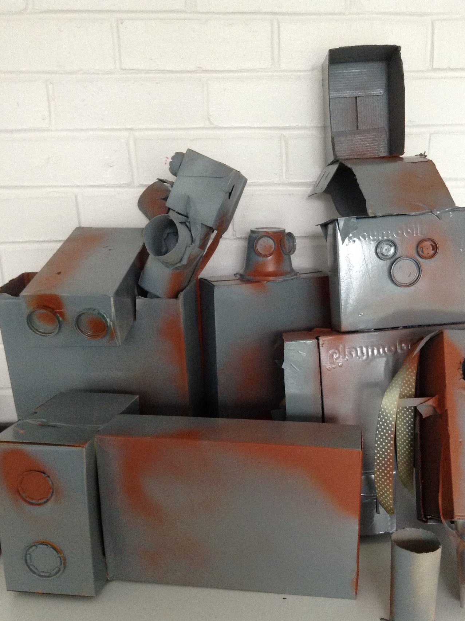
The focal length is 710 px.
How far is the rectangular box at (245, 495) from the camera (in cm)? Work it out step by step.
Opposite edges: (99, 498), (360, 512)
True span ≈ 29.5 cm
Span in the image = √((360 − 99)² + (512 − 498)²) = 261 px
Distance from the camera = focal length × true span / span in the image = 710 × 29.5 / 261 = 80.2 cm
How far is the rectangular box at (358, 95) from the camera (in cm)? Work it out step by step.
Opposite edges: (362, 45), (362, 158)
True span ≈ 13.4 cm
Span in the image = 158 − 45 = 113 px
Distance from the camera = focal length × true span / span in the image = 710 × 13.4 / 113 = 84.2 cm
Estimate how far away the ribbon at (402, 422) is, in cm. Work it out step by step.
Opposite edges: (421, 339), (390, 514)
True span ≈ 19.3 cm
Span in the image = √((421 − 390)² + (514 − 339)²) = 178 px
Distance from the camera = focal length × true span / span in the image = 710 × 19.3 / 178 = 77.0 cm
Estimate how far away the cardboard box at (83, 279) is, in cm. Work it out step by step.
Opposite edges: (21, 292), (136, 292)
True span ≈ 14.9 cm
Span in the image = 136 − 21 = 115 px
Distance from the camera = focal length × true span / span in the image = 710 × 14.9 / 115 = 92.0 cm
